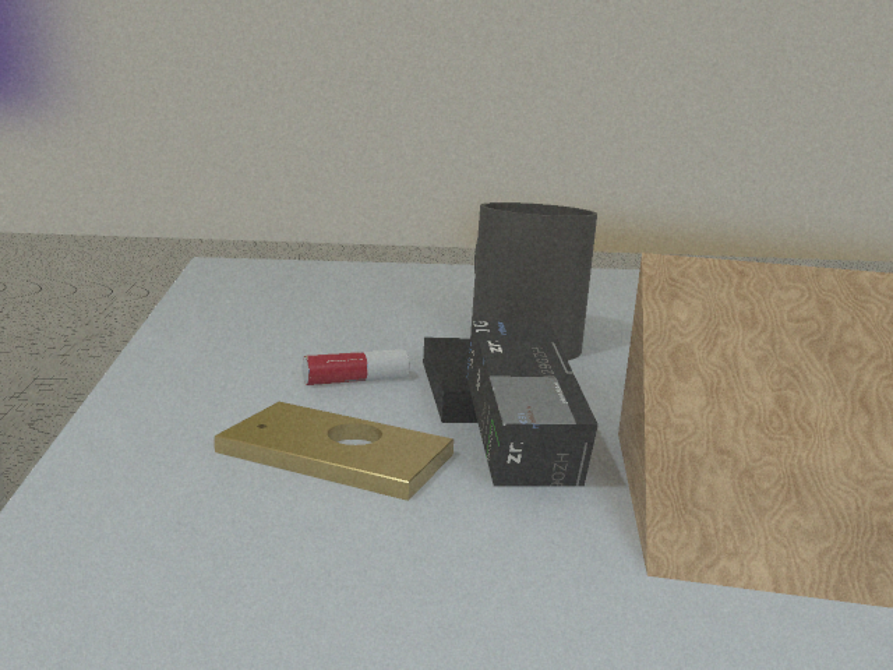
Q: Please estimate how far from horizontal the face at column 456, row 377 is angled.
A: about 0°
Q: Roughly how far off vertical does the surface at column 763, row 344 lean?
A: about 54°
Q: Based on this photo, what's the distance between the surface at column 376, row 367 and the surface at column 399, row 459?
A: about 5.2 inches
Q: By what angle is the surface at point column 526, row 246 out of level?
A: about 90°
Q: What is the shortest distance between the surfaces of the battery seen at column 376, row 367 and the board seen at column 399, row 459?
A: about 1.8 inches
